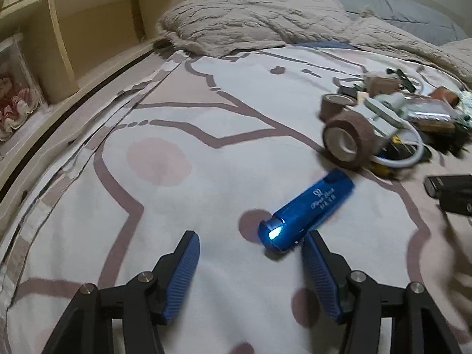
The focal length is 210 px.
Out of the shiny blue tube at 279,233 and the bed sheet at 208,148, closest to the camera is the shiny blue tube.
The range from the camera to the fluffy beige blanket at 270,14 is 17 in.
